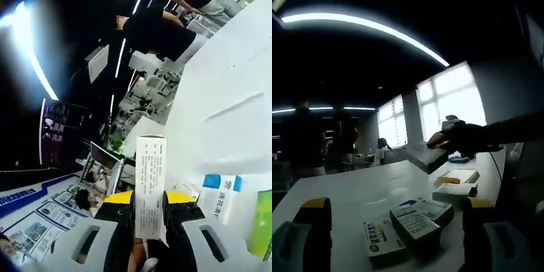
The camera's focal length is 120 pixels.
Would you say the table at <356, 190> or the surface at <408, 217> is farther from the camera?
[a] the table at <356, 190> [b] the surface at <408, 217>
a
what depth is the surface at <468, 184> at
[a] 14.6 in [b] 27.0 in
a
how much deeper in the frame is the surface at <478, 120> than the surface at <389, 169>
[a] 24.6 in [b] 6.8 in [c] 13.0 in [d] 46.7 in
d
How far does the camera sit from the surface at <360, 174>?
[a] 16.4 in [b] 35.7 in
b
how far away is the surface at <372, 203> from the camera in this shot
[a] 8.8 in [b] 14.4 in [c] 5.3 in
b
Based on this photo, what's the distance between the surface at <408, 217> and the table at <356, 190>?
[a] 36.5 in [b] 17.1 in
b
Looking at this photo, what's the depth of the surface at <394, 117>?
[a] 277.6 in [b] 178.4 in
b
